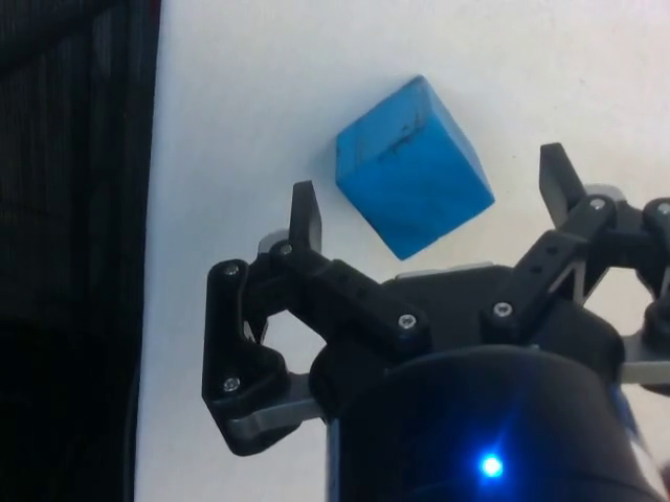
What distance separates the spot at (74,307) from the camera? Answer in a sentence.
The spot at (74,307) sits 1294 millimeters from the camera.

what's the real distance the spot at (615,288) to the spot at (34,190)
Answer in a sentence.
The straight-line distance between the spot at (615,288) and the spot at (34,190) is 1150 millimeters.

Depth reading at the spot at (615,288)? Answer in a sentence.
Seen from the camera, the spot at (615,288) lies at a depth of 348 millimeters.

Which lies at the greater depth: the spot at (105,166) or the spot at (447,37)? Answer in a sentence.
Comparing the spot at (105,166) with the spot at (447,37), the object at greater depth is the spot at (105,166).

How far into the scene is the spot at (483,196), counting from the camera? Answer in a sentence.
The spot at (483,196) lies at roughly 261 millimeters from the camera.

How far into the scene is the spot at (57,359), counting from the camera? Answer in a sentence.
Measured from the camera, the spot at (57,359) is 1392 millimeters away.

